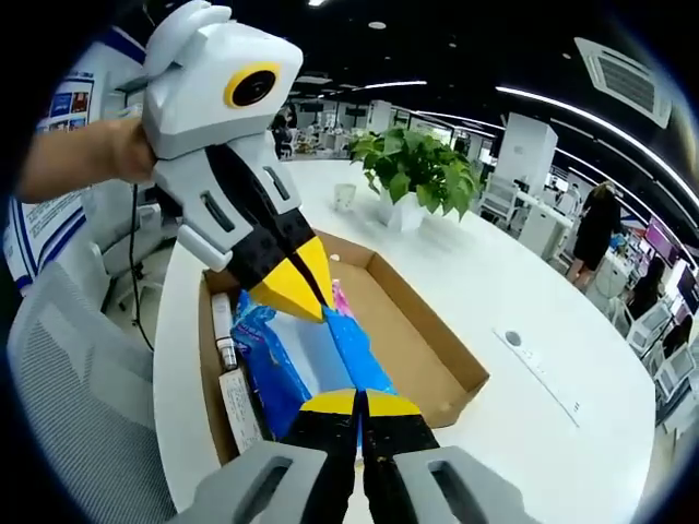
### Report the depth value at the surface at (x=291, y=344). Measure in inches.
Looks like 5.7 inches.

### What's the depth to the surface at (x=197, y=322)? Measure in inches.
It's roughly 12.2 inches from the lens.

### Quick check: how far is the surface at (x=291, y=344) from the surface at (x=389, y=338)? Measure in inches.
I get 7.2 inches.

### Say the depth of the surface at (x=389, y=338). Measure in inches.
11.9 inches or so.

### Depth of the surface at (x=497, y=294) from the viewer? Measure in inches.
Depth: 19.2 inches.

